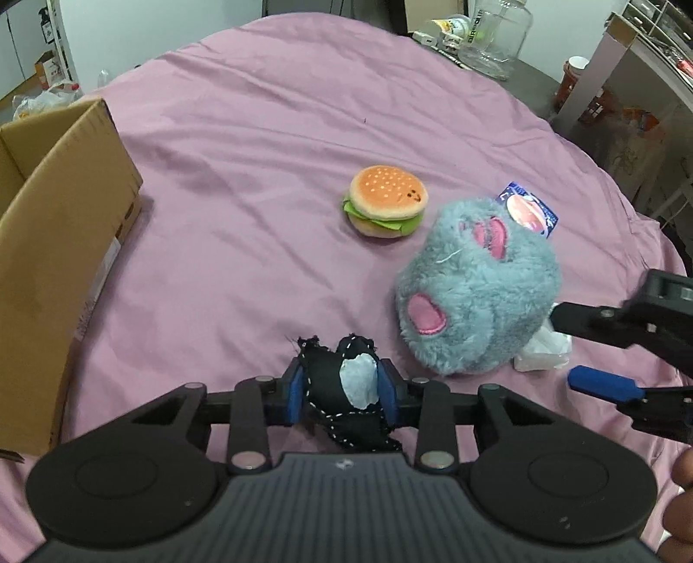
Q: What's the z-distance of the small black stitched toy at (347, 390) from the camera?
A: 6 centimeters
B: 4 centimeters
C: 9 centimeters
D: 13 centimeters
A: D
Q: The point at (221, 124) — depth?
A: 79 centimeters
B: 43 centimeters
C: 23 centimeters
D: 12 centimeters
A: C
Q: Please tell me the depth of the point at (544, 398) as seen from the camera.
A: 16 centimeters
B: 32 centimeters
A: A
Q: Checking: how far is the point at (345, 308) from my camera right now?
A: 17 centimeters
B: 59 centimeters
C: 31 centimeters
A: A
Q: Can you tell how far the point at (220, 186) is from the camera?
A: 20 centimeters
B: 5 centimeters
C: 12 centimeters
D: 8 centimeters
A: A
Q: The point at (351, 105) further away than the point at (122, 298)?
A: No
B: Yes
A: B
